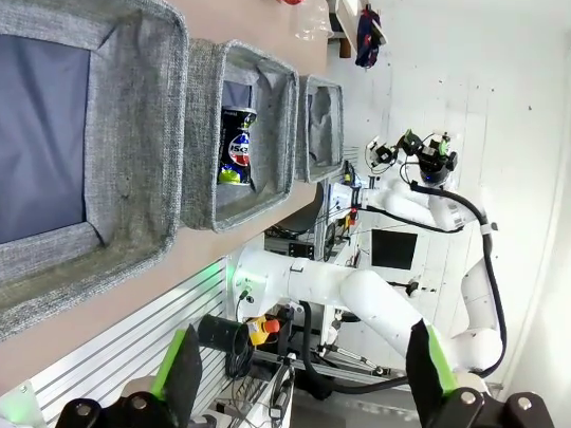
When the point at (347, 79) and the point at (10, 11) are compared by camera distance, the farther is the point at (347, 79).
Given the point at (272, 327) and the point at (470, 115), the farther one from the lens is the point at (470, 115).
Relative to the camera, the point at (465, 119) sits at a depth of 10.4 feet.
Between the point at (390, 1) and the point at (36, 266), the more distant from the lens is the point at (390, 1).
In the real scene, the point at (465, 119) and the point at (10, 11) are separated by 11.7 feet, point to point.
